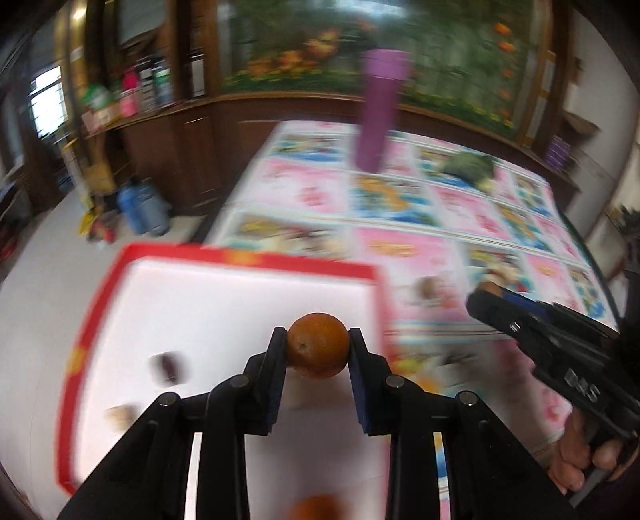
Compute the norm of the vector from the point at (252, 329) to the point at (439, 409). Measure in inches. Tell me briefly. -> Between the point at (252, 329) and the point at (439, 409), the distance is 6.2 inches.
14 inches: is the point at (252, 329) farther than that from the camera? Reply YES or NO. -> NO
If you measured straight from the point at (414, 261) to the point at (369, 301) with a ruler, what would you get (inches)? Tell me briefly. -> The point at (414, 261) and the point at (369, 301) sit about 3.5 inches from each other.
